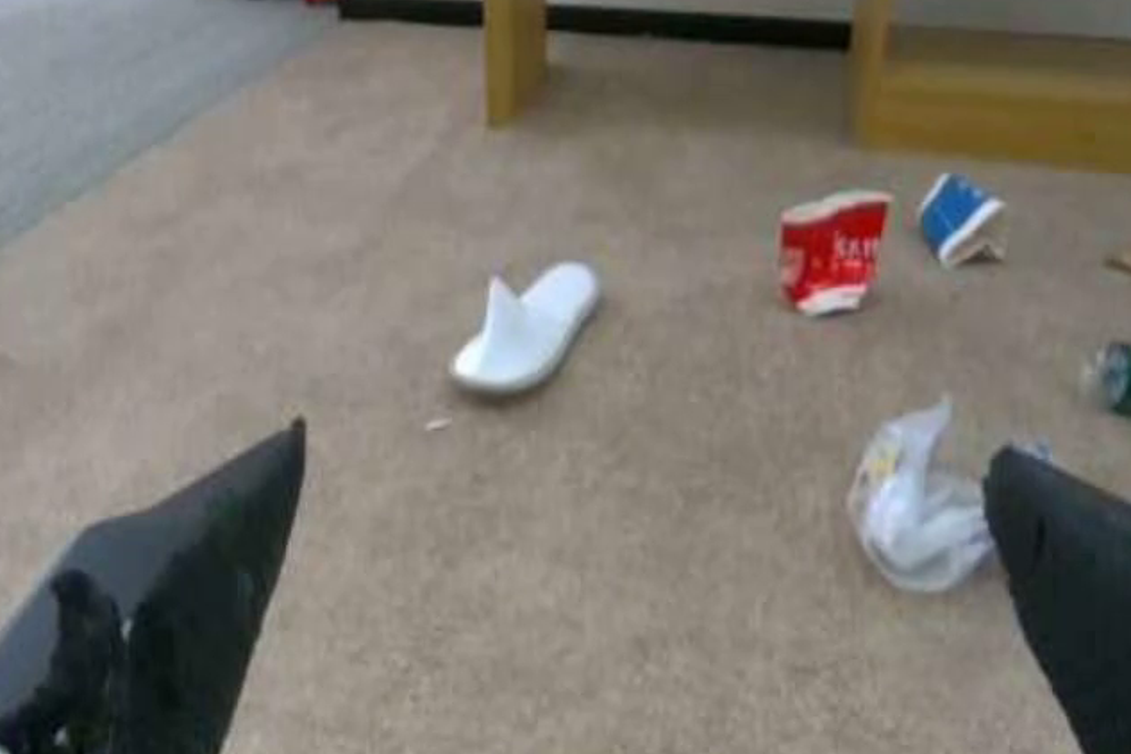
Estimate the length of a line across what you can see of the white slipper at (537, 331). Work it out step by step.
True size ≈ 9.5 cm
Opposite edges: (486, 307), (568, 346)
Size in pixels = √((568 − 486)² + (346 − 307)²) = 91 px
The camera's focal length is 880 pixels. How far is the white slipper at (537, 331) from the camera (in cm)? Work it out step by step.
Depth = focal length × true size ÷ size in pixels = 880 × 9.5 ÷ 91 = 91.9 cm
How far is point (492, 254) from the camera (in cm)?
118.2
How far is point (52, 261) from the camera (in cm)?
116.0
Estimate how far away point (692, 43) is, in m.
2.017
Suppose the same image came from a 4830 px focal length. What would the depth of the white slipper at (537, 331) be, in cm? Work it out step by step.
Depth = focal length × true size ÷ size in pixels = 4830 × 9.5 ÷ 91 = 504.2 cm
